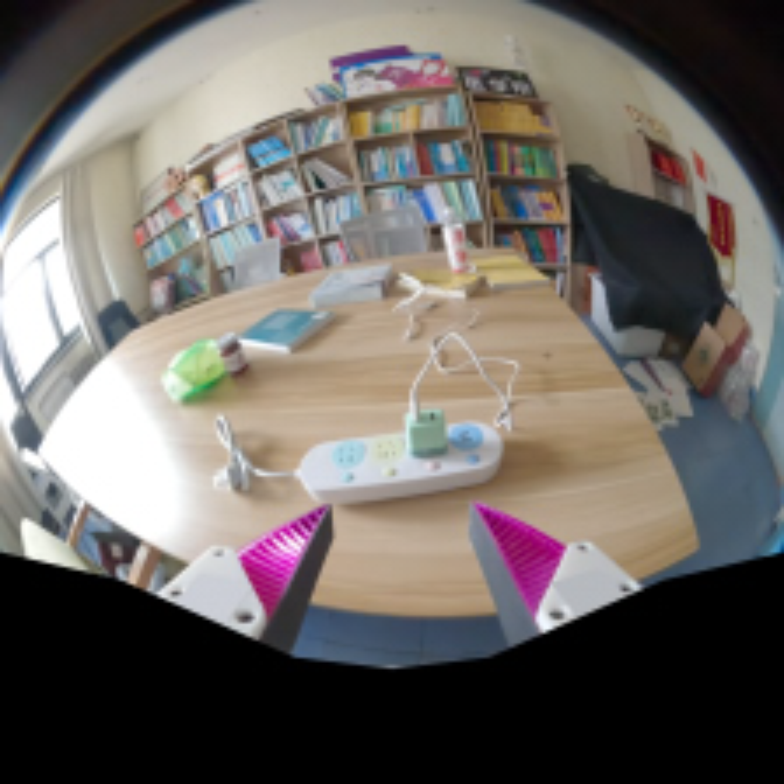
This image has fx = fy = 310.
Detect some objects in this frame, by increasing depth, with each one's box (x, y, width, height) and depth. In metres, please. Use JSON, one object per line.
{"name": "green charger", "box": [406, 410, 42, 48], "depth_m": 0.326}
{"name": "white power strip", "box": [298, 424, 206, 80], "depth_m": 0.342}
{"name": "white charging cable", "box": [214, 413, 84, 77], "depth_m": 0.390}
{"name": "white charging cable", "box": [410, 332, 112, 98], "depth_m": 0.407}
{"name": "green plastic bag", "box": [161, 340, 63, 62], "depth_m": 0.617}
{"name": "small dark bottle", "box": [217, 332, 31, 42], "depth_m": 0.622}
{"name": "teal book", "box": [242, 308, 94, 46], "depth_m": 0.759}
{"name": "white bottle", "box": [441, 206, 28, 67], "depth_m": 0.781}
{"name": "gray book", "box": [308, 262, 84, 46], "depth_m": 0.880}
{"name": "gray chair", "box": [340, 203, 90, 59], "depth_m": 1.673}
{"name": "wooden bookshelf", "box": [186, 84, 384, 217], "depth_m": 1.918}
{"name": "gray chair", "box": [224, 238, 60, 52], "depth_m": 2.246}
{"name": "wooden bookshelf", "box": [133, 186, 84, 122], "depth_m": 2.308}

